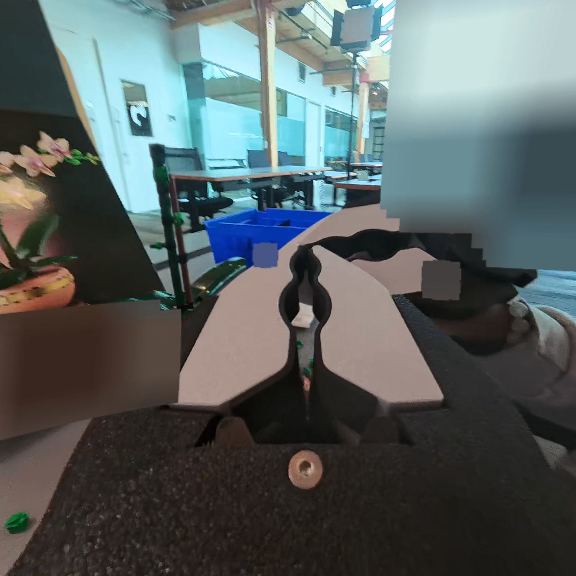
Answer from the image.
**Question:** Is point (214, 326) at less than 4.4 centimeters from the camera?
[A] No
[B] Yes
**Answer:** A

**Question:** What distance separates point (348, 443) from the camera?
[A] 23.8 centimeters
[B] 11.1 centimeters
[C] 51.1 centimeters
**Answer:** A

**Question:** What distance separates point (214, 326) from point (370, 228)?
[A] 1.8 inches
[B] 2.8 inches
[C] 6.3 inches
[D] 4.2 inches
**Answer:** D

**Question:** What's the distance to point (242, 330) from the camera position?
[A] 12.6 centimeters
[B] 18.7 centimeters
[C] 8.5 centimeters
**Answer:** C

